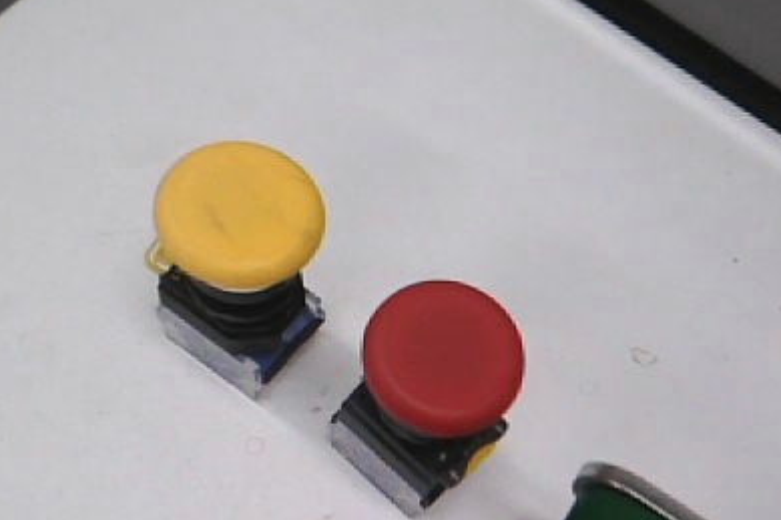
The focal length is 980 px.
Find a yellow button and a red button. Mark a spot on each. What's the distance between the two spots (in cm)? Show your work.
Yellow button: pixel (239, 215), depth ≈ 22.8 cm
Red button: pixel (440, 344), depth ≈ 22.7 cm
Gap in the image plane ≈ 5.5 cm
Depth gap = 22.8 - 22.7 = 0.1 cm
Distance = √(gap in the image plane² + depth gap²) = √(5.5² + 0.1²) = 5.5 cm
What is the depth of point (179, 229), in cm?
22.3
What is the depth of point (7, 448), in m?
0.266
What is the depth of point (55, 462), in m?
0.268
